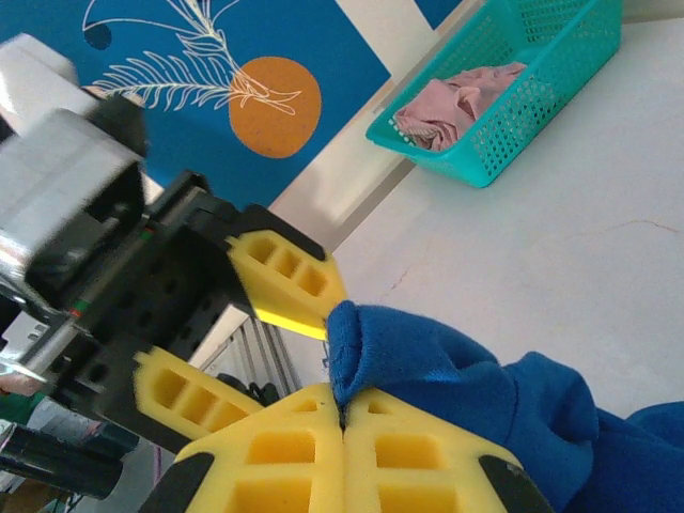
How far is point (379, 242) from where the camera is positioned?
68.6 cm

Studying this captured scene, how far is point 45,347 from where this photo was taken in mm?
144

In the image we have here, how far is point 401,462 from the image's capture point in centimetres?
7.2

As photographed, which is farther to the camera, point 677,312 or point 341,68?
point 341,68

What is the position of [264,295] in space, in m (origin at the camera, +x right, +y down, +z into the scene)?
(-0.032, 0.016, 0.177)

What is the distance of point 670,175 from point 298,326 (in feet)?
1.407

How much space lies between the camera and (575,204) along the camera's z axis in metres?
0.469

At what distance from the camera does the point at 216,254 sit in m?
0.171

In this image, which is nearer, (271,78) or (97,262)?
(97,262)

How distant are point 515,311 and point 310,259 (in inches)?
13.22

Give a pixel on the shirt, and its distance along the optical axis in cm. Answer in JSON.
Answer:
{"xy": [428, 369], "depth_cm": 10.2}

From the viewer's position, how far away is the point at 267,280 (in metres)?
0.164

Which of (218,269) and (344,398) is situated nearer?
(344,398)

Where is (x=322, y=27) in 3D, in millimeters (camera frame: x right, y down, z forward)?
(-29, -372, 676)

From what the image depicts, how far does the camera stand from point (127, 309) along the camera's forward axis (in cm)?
15.2

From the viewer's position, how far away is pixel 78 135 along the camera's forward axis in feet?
0.345

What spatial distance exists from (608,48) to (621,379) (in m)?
0.461

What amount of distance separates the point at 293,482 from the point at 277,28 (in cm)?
71.9
